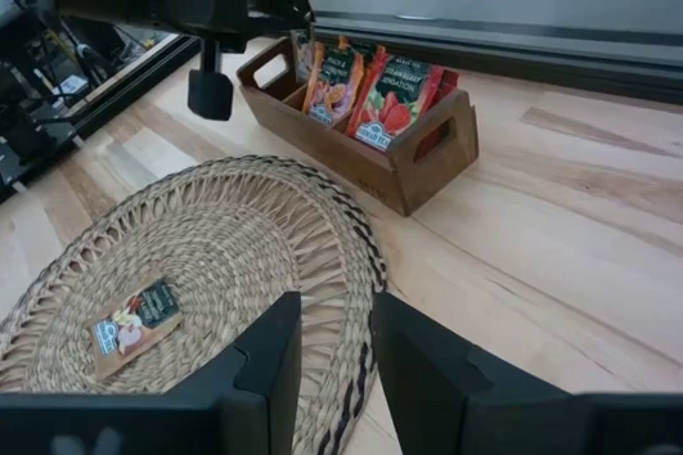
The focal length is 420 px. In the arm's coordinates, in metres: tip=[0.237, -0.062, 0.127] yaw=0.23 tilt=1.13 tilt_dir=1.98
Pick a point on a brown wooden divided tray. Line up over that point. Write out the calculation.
Brown wooden divided tray: pixel (403, 174)
Spot straight below the gripper: (416, 444)
Gap right in the picture ≈ 0.026 m, after correcting for the viewing angle (in raw pixels, the point is left of the landing spot)
Gap up in the picture ≈ 0.158 m
Picture right, in the arm's axes = (cos(yaw), sin(yaw)) = (cos(0.23), sin(0.23)) = (0.974, 0.228)
Picture up, in the arm's axes = (-sin(yaw), cos(yaw)) = (-0.228, 0.974)
Move = gap right × picture right + gap up × picture up = 0.026 × (0.974, 0.228) + 0.158 × (-0.228, 0.974) = (-0.011, 0.160) m
Target = tip + move = (0.237, -0.062) + (-0.011, 0.160) = (0.226, 0.098) m
Distance to move = √((-0.011)² + 0.160²) = 0.160 m
Lined up before moving (within 0.02 m)? 0.160 ≥ 0.02, so no
